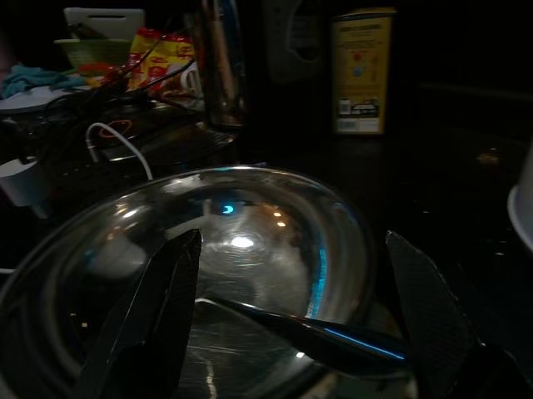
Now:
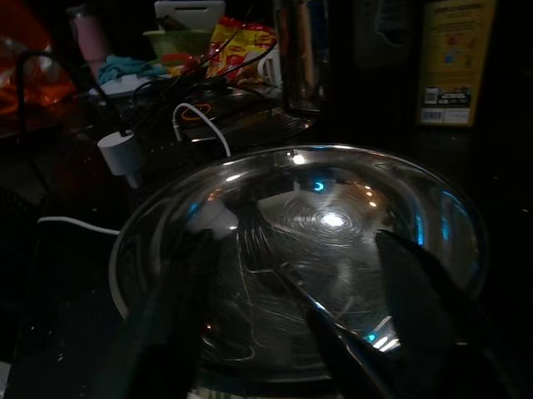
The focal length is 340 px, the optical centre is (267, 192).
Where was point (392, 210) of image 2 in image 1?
[298, 230]
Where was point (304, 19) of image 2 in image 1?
[217, 36]
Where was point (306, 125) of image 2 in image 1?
[230, 140]
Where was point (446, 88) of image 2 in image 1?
[357, 100]
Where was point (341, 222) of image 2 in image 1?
[252, 242]
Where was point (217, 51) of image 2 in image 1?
[138, 62]
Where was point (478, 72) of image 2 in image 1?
[382, 85]
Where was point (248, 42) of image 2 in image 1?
[170, 53]
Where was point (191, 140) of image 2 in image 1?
[110, 160]
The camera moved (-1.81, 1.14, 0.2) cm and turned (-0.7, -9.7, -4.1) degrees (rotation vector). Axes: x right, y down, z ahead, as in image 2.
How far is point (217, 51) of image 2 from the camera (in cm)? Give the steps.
In image 1: (138, 62)
Lens distortion: small
Corrected for the turn = (138, 62) rotated by (0.7, 9.7, 4.1) degrees = (209, 57)
Shift in x = 209 − 217 = -8 px, too small to triangulate
Depth ≈ 70.0 cm
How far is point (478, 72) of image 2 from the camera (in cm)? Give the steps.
In image 1: (382, 85)
Lens distortion: small
Corrected for the turn = (382, 85) rotated by (0.7, 9.7, 4.1) degrees = (460, 83)
Shift in x = 460 − 478 = -18 px
Pixels from centre = 460 − 267 = 193 px
Depth = (focal length × move right − pixels from centre × move ahead) ÷ shift = (340 × (-1.81) − 193 × 0.2) ÷ (-18) = (-615.4 − 38.6) ÷ (-18) = -654 ÷ (-18) = 36.3 cm
